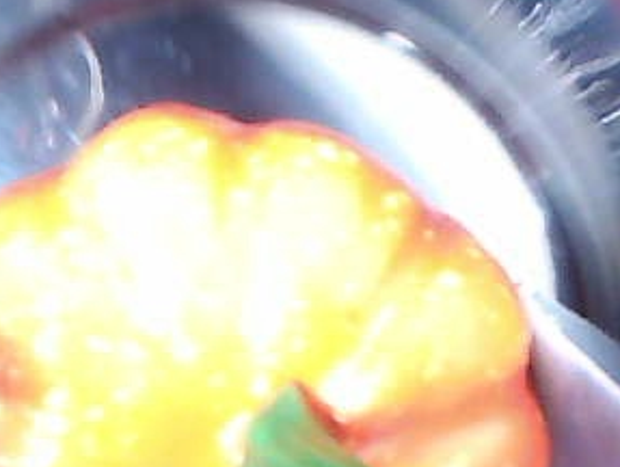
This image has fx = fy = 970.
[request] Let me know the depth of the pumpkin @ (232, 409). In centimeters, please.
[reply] 10.1 centimeters
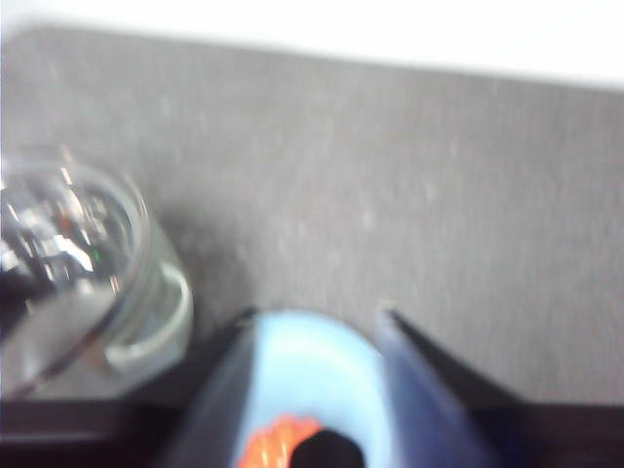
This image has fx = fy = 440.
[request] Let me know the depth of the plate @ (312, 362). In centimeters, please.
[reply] 39.2 centimeters
